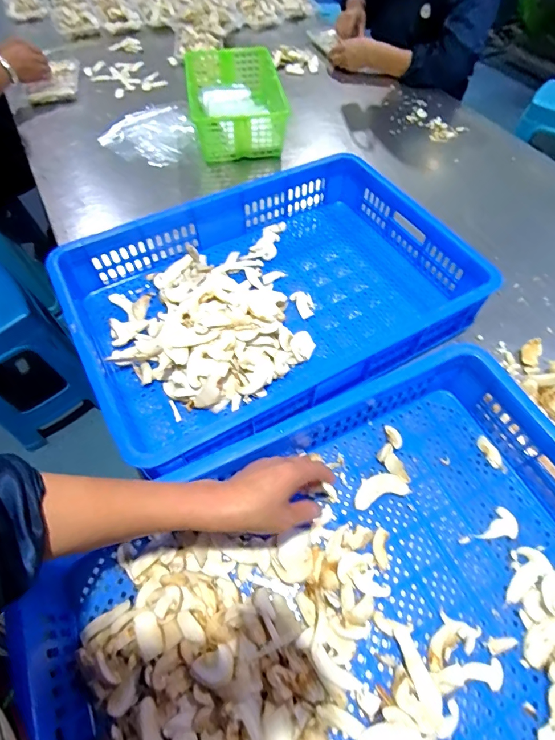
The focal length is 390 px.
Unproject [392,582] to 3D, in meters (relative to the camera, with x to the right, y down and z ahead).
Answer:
(0.136, 0.249, 0.462)

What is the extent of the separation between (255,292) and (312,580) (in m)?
0.446

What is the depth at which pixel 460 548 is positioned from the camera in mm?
485

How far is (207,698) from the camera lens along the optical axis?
384 millimetres

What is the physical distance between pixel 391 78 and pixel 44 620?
1.489m

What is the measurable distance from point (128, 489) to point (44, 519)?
66 mm

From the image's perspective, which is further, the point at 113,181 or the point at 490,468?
the point at 113,181

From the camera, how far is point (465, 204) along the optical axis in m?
0.878

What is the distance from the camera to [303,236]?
78.9cm

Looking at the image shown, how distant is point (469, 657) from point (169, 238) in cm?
72.5

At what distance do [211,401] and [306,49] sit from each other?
1.243 meters

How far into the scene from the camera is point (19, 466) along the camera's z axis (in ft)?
1.103

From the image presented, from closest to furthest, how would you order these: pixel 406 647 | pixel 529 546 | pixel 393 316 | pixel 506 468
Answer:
pixel 406 647
pixel 529 546
pixel 506 468
pixel 393 316

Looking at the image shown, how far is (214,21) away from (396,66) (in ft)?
1.956

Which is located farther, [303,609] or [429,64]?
[429,64]

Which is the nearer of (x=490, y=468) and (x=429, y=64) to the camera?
(x=490, y=468)

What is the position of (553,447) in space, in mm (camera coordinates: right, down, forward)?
(321, 91, 459)

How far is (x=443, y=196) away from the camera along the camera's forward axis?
89.7cm

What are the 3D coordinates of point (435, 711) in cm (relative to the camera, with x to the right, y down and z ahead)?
(15.8, 34.0, 39.2)

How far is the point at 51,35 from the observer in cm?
143.7

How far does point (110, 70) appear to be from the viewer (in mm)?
1149

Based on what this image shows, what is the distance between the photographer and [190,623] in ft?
1.360

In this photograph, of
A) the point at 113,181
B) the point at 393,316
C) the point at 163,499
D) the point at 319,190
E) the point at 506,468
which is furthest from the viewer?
the point at 113,181
